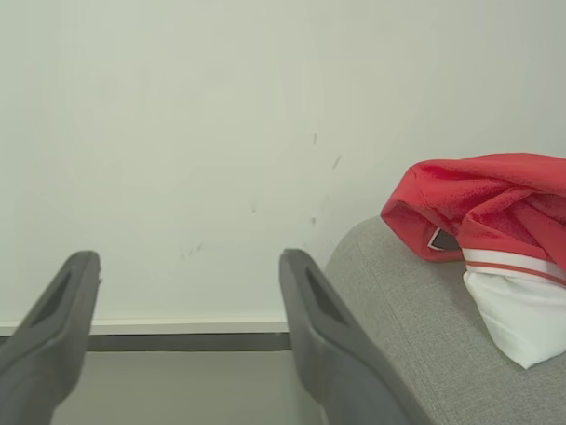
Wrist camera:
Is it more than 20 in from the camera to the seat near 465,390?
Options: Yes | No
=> No
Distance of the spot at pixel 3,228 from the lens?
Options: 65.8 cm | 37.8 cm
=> 65.8 cm
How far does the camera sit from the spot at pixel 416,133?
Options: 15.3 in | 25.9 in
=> 25.9 in
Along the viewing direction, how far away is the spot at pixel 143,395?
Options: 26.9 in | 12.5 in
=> 26.9 in
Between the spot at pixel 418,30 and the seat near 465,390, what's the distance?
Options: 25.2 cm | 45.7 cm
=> 45.7 cm
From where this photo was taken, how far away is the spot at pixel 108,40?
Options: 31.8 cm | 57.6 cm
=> 57.6 cm
